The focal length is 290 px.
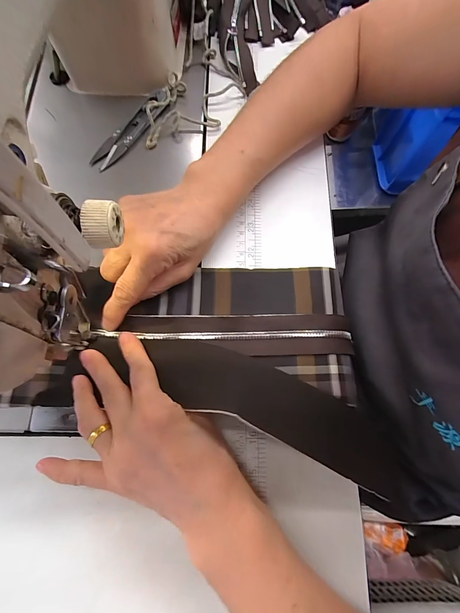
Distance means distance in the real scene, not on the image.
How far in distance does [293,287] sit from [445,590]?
434 mm

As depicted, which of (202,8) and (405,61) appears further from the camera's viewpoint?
(202,8)

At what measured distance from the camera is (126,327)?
0.759 ft

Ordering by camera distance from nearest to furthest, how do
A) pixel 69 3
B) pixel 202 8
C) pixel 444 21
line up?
pixel 444 21
pixel 69 3
pixel 202 8

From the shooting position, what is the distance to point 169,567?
18.9 centimetres

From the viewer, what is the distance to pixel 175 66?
0.997ft

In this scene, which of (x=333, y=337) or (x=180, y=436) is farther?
(x=333, y=337)

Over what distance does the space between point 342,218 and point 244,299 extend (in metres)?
0.463

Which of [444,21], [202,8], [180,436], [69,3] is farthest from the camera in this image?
[202,8]

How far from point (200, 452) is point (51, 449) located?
119mm

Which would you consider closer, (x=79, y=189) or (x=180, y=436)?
(x=180, y=436)

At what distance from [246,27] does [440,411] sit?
422mm

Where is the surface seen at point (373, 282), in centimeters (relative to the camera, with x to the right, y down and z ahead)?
(15.8, -2.6, 31.5)

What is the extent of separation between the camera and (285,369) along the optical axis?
0.745 feet

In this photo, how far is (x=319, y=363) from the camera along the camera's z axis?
0.227m

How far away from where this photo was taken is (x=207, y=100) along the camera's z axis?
0.294 metres

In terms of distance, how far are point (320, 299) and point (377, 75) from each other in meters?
0.195

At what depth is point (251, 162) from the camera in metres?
0.232

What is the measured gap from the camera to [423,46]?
21.8 centimetres

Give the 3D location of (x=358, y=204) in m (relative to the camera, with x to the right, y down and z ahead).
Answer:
(0.257, -0.204, 0.572)

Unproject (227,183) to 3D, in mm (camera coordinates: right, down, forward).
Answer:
(-2, -97, 227)

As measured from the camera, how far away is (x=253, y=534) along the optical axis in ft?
0.524

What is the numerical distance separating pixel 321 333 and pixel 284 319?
0.032m
